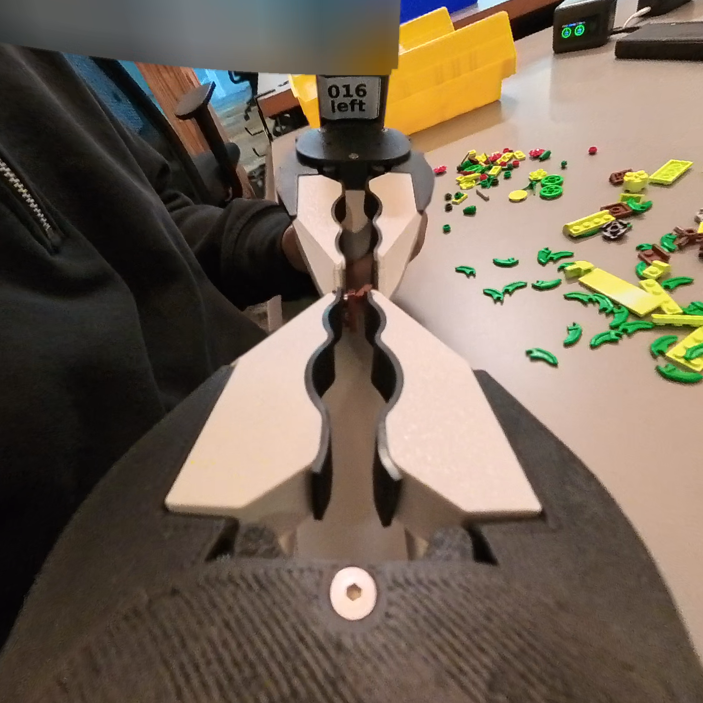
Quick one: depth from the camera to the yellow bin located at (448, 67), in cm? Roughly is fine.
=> I'd estimate 48 cm.
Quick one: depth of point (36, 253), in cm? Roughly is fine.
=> I'd estimate 18 cm.
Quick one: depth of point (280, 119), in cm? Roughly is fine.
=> I'd estimate 77 cm.
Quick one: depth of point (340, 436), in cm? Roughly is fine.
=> I'd estimate 24 cm.
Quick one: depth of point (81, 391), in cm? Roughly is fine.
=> I'd estimate 17 cm.
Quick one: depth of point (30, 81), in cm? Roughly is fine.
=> I'd estimate 21 cm.
